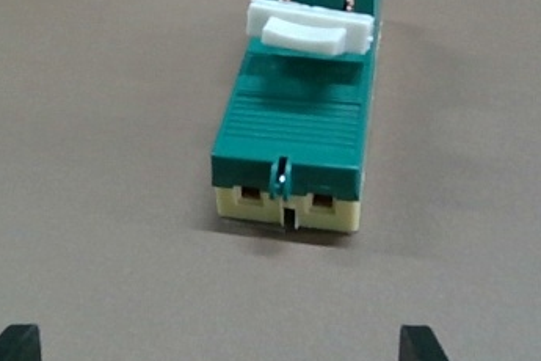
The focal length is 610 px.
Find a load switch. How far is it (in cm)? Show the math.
Pixel: (300, 88)
Edge pixels: (238, 73), (372, 88)
Apparent size = √((372 - 238)² + (88 - 73)²) = 135 px
Physical size ≈ 4.3 cm
Distance = focal length × physical size / apparent size = 610 × 4.3 / 135 = 19.4 cm
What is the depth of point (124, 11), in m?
0.28
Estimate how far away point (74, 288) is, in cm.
17.5
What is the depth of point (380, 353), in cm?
15.6
